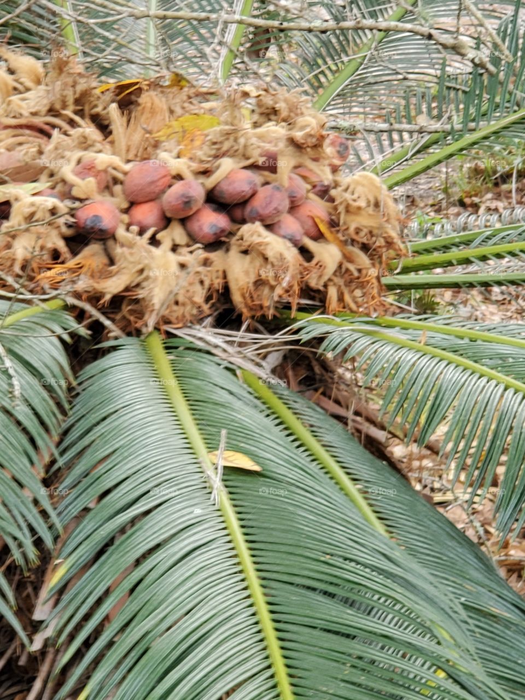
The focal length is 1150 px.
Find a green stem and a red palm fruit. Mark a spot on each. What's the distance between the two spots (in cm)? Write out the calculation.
Green stem: pixel (314, 449), depth ≈ 80.2 cm
Red palm fruit: pixel (236, 187), depth ≈ 85.6 cm
Offset across the image ≈ 19.8 cm
Depth offset = 85.6 − 80.2 = 5.4 cm
Total distance = √(offset across the image² + depth offset²) = √(19.8² + 5.4²) = 20.5 cm
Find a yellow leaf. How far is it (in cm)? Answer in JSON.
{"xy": [186, 126], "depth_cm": 90.7}
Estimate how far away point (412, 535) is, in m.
0.767
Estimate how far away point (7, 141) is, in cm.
88.0
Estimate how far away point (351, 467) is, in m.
0.802
